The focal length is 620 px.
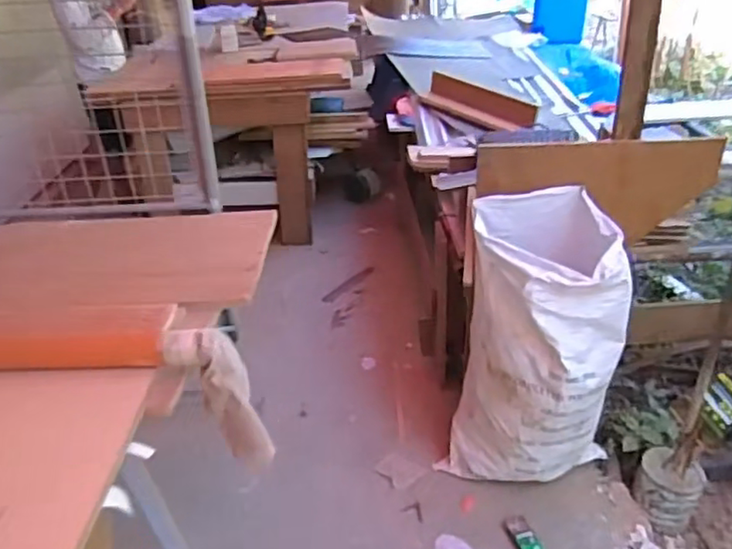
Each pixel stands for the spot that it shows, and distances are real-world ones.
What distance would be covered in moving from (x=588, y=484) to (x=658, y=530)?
9.32 inches

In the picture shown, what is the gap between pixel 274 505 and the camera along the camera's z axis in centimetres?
179.2

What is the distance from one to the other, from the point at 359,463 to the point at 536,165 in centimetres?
104.0

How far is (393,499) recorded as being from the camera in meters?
1.844

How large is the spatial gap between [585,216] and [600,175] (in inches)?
5.54

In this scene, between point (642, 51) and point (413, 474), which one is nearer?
point (642, 51)

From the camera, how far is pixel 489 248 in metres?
1.578

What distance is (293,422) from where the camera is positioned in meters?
2.118

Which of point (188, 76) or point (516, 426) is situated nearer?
point (188, 76)

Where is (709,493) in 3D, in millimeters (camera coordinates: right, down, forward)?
(1062, 680, 1974)

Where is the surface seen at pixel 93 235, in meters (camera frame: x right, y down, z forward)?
(-0.666, -0.095, 1.477)

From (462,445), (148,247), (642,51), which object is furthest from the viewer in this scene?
(462,445)

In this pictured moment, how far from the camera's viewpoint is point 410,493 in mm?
1855

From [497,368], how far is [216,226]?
83.6cm

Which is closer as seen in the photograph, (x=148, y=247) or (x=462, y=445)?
(x=148, y=247)

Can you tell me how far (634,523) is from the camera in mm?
1861

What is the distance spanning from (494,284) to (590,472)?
70.0 cm

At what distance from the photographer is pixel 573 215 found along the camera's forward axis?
5.378 feet

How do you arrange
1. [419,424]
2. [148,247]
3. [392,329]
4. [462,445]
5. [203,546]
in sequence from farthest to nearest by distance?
[392,329]
[419,424]
[462,445]
[203,546]
[148,247]

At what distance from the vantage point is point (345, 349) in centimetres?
252.9

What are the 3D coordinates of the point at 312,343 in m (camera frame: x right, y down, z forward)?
(-0.224, 0.289, 2.567)

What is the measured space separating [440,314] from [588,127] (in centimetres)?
110.8

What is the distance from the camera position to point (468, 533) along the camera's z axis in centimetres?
172.6
